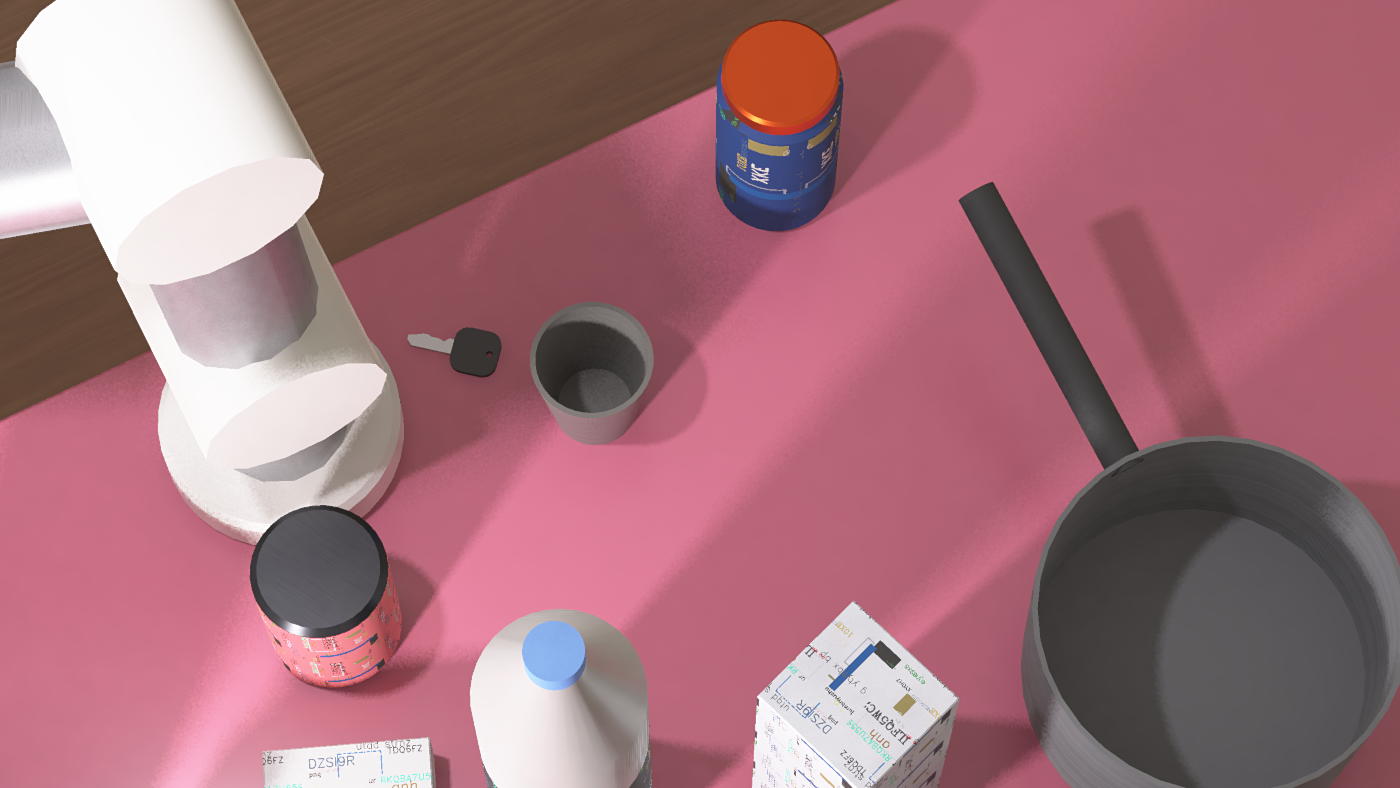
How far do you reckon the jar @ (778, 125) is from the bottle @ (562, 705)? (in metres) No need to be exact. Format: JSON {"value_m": 0.4}
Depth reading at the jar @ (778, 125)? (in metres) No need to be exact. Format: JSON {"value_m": 2.1}
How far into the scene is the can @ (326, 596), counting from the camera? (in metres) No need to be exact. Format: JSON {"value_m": 2.1}
